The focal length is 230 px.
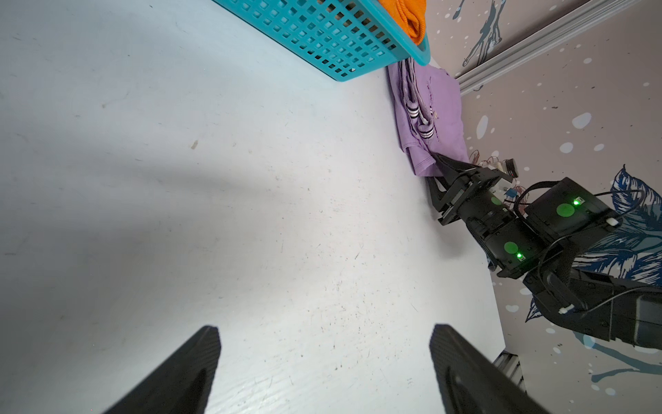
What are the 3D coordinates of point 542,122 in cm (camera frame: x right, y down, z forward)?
(54.7, -19.3, 59.0)

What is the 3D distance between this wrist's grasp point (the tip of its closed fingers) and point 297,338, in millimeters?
115

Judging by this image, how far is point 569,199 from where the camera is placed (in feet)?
0.854

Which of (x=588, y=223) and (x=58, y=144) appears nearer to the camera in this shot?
(x=58, y=144)

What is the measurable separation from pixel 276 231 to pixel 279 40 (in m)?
0.188

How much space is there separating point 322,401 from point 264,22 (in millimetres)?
328

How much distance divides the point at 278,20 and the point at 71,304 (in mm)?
248

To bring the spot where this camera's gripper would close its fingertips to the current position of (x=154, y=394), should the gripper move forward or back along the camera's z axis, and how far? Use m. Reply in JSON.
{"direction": "back", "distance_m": 0.034}

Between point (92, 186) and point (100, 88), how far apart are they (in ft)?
0.192

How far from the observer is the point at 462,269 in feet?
1.496

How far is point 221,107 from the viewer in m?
0.191

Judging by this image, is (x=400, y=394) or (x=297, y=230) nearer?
(x=297, y=230)

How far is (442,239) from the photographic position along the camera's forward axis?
1.394 ft

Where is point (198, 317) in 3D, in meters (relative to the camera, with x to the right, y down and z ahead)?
(-0.084, 0.069, 0.150)

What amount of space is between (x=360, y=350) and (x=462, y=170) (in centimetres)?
28.8

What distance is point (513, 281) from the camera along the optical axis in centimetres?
58.8

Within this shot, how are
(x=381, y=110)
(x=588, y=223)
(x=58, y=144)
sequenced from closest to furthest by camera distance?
(x=58, y=144)
(x=588, y=223)
(x=381, y=110)

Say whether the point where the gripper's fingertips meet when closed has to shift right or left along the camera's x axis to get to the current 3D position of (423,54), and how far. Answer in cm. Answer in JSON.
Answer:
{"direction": "right", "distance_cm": 10.0}

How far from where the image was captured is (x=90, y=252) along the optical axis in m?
0.124

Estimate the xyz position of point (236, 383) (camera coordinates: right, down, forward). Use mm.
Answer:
(-62, 114, 156)

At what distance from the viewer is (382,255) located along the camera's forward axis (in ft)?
0.968

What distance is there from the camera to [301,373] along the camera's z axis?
0.188 meters

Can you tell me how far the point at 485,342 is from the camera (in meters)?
0.453

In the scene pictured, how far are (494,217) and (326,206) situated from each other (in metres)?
0.241

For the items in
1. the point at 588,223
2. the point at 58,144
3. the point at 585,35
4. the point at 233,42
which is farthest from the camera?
the point at 585,35

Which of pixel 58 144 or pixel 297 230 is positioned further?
pixel 297 230

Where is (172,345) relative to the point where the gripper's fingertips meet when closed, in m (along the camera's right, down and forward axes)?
(-0.093, 0.029, 0.043)
